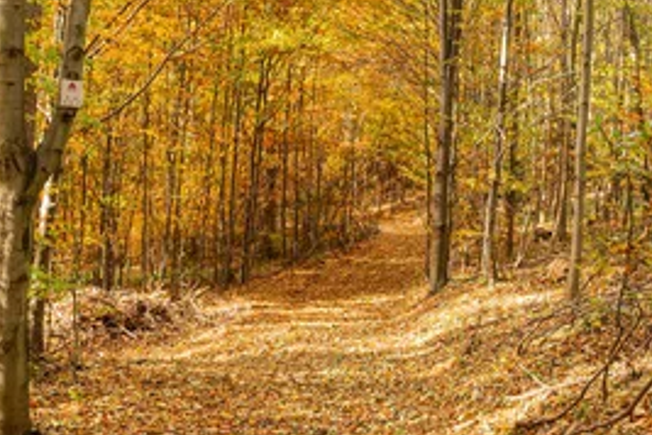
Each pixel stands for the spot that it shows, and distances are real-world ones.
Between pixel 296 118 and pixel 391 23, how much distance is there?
19.3 ft

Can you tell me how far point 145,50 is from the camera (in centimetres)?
1469

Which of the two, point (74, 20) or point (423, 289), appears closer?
point (74, 20)

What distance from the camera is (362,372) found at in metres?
11.2

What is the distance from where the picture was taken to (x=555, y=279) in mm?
13808

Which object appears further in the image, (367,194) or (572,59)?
(367,194)

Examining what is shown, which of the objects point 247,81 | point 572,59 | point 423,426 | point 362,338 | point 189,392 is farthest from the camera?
point 247,81

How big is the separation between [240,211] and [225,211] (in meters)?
1.19

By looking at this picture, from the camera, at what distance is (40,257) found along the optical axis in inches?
424

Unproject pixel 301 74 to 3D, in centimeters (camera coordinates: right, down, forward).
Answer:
(-63, -382, 2305)

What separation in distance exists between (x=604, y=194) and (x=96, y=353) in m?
11.2

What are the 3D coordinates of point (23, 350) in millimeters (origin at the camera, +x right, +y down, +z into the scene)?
(-2510, 1104, 7347)

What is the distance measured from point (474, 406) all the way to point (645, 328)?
183cm

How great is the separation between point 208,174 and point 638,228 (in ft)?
49.6

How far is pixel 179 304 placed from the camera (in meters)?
16.1

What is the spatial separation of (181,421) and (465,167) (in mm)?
13647

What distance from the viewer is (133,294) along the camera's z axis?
15253 mm

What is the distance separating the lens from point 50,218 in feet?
38.1

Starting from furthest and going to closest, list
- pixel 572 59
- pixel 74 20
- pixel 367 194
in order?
pixel 367 194 > pixel 572 59 > pixel 74 20

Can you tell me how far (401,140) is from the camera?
2451cm

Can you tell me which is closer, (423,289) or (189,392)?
(189,392)

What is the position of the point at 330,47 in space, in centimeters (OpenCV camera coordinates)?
(11, -335, 1698)

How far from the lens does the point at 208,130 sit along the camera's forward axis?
812 inches
